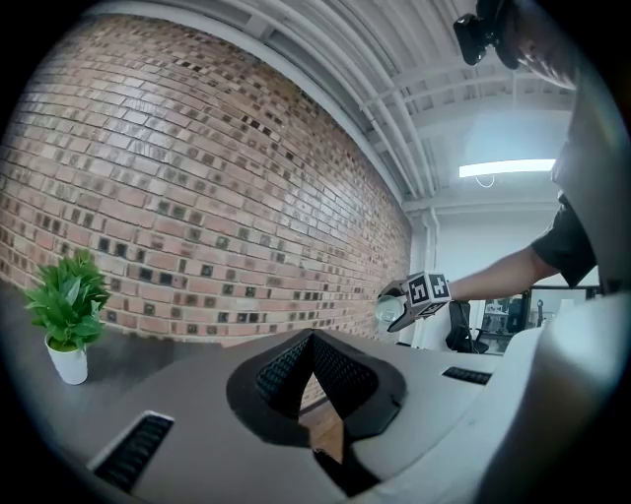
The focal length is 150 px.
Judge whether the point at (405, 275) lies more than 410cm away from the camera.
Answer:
No.
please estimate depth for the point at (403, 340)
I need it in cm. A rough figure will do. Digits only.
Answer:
241
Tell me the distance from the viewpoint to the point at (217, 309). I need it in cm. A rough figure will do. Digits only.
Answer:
51
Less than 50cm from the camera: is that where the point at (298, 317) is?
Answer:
No.
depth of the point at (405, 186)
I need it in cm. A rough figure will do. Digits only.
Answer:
211
